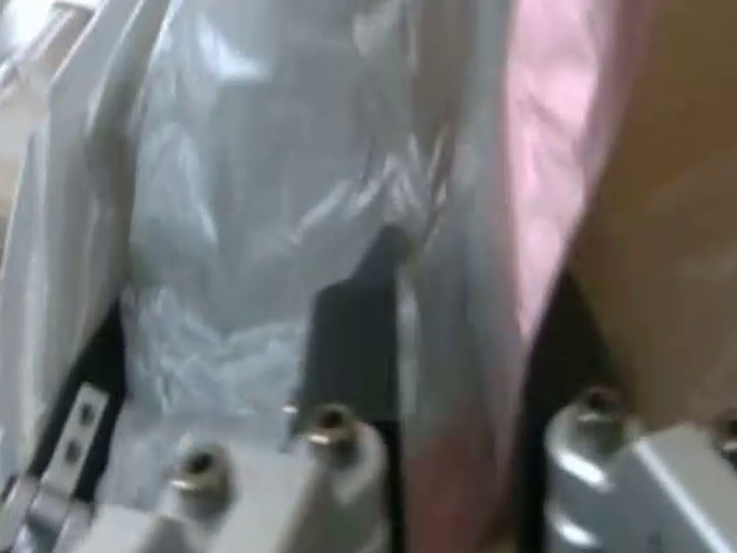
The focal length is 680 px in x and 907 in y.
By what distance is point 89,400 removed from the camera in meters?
0.209

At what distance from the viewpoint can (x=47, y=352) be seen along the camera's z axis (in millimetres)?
211

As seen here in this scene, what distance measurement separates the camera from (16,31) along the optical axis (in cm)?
59.1

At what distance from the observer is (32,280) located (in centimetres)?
20.9
